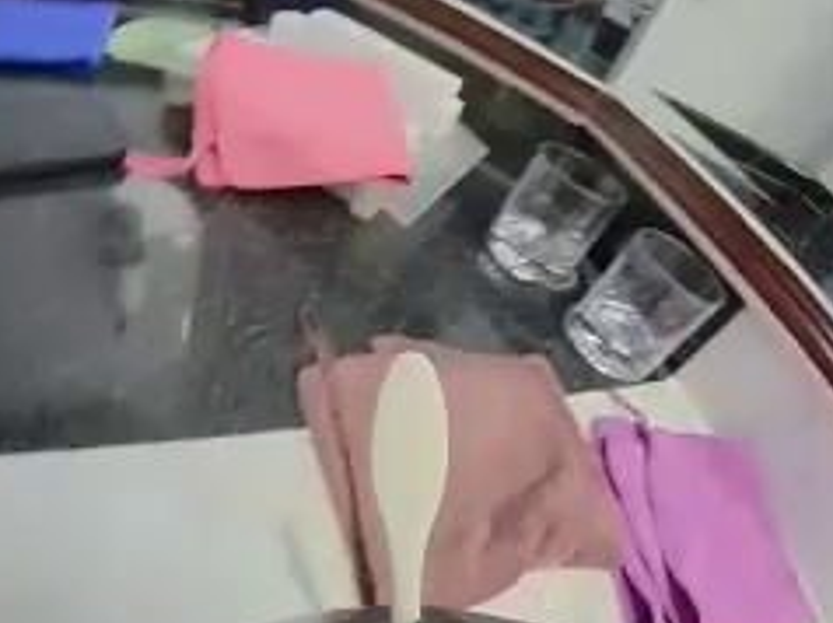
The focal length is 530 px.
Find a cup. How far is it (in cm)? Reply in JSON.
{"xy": [659, 292], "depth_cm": 33.9}
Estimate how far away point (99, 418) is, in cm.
21.1
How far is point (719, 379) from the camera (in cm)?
37.3
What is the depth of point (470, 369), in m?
0.31
